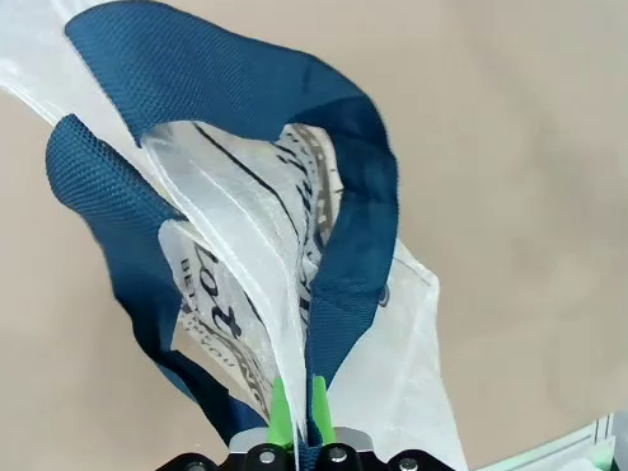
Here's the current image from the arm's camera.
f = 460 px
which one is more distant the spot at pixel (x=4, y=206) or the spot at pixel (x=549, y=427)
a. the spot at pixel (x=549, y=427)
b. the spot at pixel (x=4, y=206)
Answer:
a
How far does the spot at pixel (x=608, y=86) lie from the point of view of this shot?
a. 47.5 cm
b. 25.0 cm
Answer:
a
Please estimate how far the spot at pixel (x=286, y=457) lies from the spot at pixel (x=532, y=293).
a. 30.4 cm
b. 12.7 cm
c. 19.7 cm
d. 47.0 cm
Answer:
d
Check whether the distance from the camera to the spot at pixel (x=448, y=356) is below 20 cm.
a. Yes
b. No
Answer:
b
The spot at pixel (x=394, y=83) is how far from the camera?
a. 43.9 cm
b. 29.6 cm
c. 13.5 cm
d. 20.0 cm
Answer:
a
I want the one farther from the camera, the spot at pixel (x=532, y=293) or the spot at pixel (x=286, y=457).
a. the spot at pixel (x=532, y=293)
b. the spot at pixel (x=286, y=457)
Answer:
a
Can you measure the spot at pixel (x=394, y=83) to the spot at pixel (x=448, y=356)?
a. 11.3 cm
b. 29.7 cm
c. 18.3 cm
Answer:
b
